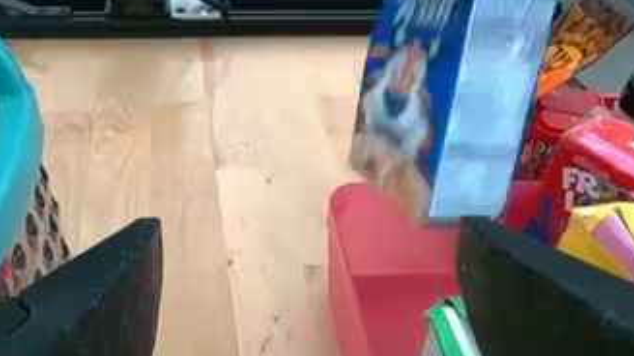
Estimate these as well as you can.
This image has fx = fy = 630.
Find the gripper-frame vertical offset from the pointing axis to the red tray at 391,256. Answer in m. Down: 0.145 metres
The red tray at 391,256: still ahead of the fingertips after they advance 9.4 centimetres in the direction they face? Yep
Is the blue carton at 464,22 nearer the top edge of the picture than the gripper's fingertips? Yep
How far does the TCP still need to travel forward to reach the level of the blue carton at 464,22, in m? 0.142 metres
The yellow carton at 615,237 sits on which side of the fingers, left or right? Right
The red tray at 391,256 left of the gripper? Nope
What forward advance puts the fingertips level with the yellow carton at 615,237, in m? 0.116 metres
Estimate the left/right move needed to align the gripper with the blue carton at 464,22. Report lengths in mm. Right: 72 millimetres
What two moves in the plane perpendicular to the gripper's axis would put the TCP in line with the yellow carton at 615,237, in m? Right: 0.133 metres, down: 0.066 metres
